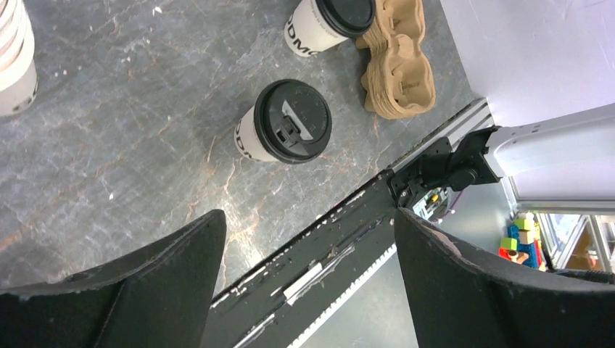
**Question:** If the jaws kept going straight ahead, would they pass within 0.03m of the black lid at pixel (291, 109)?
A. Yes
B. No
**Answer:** B

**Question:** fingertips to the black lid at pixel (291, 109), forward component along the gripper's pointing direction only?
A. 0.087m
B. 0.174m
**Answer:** B

